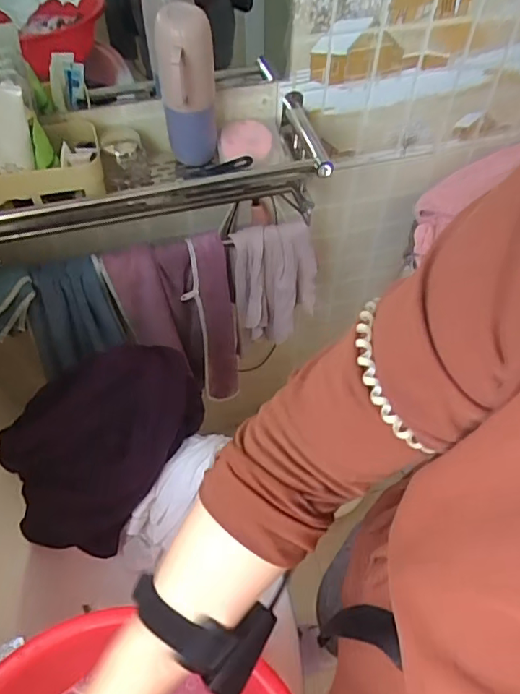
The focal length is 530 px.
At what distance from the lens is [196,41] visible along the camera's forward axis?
1.929ft

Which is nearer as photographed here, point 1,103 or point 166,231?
point 1,103

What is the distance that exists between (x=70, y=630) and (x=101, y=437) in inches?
8.21

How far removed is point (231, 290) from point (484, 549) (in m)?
0.69

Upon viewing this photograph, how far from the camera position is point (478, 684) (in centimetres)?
26.7

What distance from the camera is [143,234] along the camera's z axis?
868mm

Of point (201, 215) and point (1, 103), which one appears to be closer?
point (1, 103)

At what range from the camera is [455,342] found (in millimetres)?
255

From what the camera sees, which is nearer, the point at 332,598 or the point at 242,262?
the point at 332,598

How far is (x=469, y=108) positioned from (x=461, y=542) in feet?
2.64

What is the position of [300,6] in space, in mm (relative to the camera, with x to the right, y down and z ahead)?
(51, -430, 674)

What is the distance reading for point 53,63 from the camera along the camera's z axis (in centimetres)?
73.2

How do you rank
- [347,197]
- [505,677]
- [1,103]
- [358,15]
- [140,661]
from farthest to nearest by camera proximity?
[347,197]
[358,15]
[1,103]
[140,661]
[505,677]

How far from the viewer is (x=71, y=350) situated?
0.85 meters

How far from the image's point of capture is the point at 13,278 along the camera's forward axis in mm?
739

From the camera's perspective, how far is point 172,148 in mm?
732

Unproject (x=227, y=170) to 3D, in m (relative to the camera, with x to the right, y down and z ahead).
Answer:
(-0.042, -0.225, 0.683)

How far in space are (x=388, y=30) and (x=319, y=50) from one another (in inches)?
3.98

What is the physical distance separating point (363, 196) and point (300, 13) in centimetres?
33.1

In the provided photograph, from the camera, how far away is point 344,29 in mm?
708

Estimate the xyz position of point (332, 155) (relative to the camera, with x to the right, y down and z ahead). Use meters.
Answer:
(0.115, -0.305, 0.849)

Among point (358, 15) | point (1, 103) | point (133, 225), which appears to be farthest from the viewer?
point (133, 225)

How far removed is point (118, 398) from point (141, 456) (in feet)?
0.27
